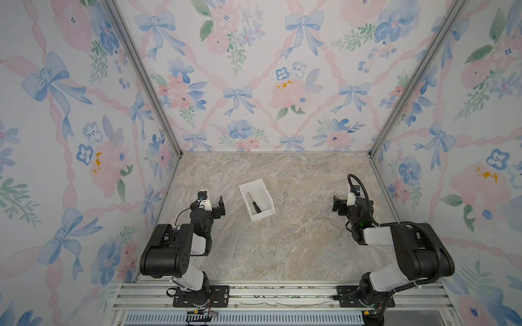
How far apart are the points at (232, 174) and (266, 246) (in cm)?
43.5
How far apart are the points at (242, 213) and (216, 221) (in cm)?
12.9
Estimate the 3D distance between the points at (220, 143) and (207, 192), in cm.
47.8
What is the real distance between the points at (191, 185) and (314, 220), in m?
0.655
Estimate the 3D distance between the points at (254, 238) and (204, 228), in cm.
25.6
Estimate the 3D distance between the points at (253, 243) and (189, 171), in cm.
55.2
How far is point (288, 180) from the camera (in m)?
1.097
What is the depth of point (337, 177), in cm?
111.2
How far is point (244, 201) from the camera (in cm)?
92.9
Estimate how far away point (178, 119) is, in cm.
108.2
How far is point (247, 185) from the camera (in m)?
0.990
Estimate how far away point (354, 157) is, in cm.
120.4
